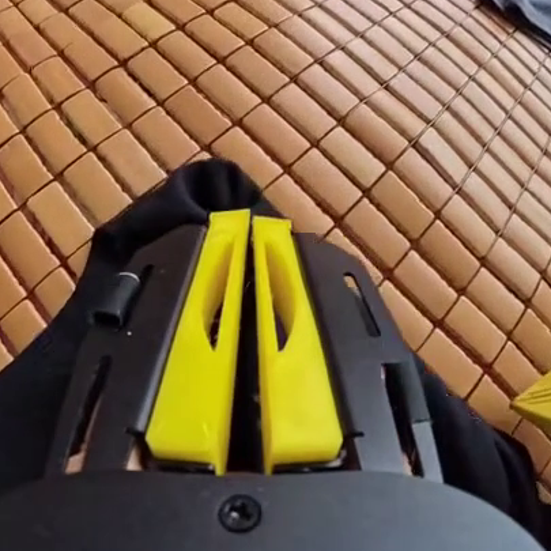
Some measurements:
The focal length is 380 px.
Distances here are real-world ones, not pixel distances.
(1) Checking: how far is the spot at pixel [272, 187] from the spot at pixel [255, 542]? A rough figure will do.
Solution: ~23 cm.
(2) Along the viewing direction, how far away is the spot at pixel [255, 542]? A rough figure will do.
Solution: ~5 cm.
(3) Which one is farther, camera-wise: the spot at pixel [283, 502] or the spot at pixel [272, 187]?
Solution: The spot at pixel [272, 187].
